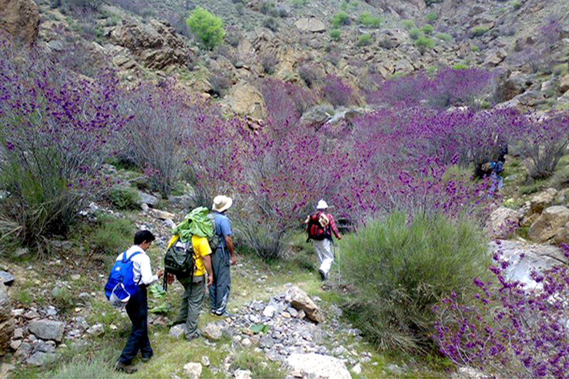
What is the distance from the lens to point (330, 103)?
24562 millimetres

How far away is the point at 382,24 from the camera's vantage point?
1839 inches

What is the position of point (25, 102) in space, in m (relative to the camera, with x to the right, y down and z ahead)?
(-3.83, -1.29, 5.21)

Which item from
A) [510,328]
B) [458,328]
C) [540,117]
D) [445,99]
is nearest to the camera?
[510,328]

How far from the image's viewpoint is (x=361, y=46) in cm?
3728

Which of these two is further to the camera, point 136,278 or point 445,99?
point 445,99

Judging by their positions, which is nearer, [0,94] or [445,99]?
[0,94]

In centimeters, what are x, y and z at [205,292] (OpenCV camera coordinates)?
(-116, 151, 518)

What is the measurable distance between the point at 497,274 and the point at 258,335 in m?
2.83

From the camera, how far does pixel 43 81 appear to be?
246 inches

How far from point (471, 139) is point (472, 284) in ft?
27.2

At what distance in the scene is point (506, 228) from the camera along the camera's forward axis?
6.55 m

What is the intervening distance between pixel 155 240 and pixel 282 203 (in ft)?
8.30

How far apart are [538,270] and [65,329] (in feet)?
22.0

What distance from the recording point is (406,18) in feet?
177

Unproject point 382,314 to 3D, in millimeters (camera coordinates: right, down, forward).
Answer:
(1328, 1701, 4773)

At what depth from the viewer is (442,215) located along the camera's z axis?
5.21 m

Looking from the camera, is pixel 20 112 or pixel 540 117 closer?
pixel 20 112

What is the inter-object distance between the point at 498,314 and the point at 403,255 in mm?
1533

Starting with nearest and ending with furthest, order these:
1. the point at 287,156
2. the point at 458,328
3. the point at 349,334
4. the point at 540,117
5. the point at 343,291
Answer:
the point at 458,328 < the point at 349,334 < the point at 343,291 < the point at 287,156 < the point at 540,117

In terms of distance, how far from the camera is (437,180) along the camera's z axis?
6.12m

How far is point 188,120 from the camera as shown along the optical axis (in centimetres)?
972

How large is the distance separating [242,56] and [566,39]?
805 inches
